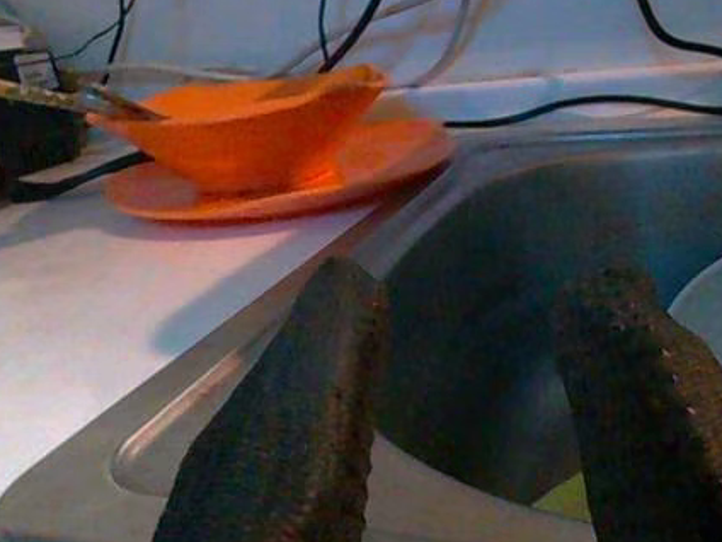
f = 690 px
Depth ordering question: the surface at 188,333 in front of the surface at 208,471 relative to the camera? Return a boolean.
false
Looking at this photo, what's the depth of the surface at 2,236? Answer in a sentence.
The depth is 45.8 centimeters.
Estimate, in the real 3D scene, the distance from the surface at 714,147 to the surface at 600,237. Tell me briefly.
Looks like 9.3 centimeters.
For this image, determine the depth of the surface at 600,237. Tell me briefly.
Roughly 45.3 centimeters.
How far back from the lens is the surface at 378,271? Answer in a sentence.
It's roughly 30.4 centimeters from the lens.
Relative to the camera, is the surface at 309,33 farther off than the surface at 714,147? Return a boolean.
true
